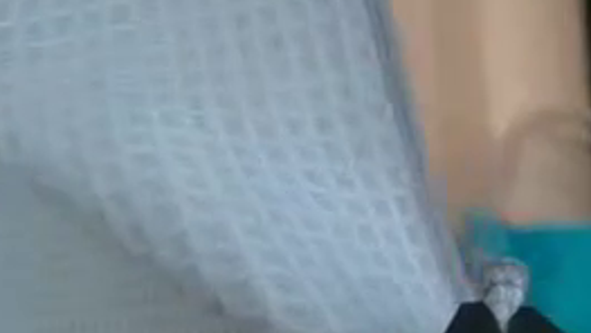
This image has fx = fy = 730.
| shallower of the spot at pixel (x=502, y=311) and the spot at pixel (x=513, y=66) | The spot at pixel (x=502, y=311) |
| est. distance the spot at pixel (x=587, y=1) to the spot at pixel (x=522, y=5) | 6.9 centimetres |
| line length the spot at pixel (x=585, y=91) to the spot at pixel (x=450, y=142) | 13.9 centimetres |
| the spot at pixel (x=522, y=5) distance from viewpoint | 53.5 centimetres |
| farther-by the spot at pixel (x=587, y=1) vs the spot at pixel (x=450, y=142) | 7.7 centimetres |
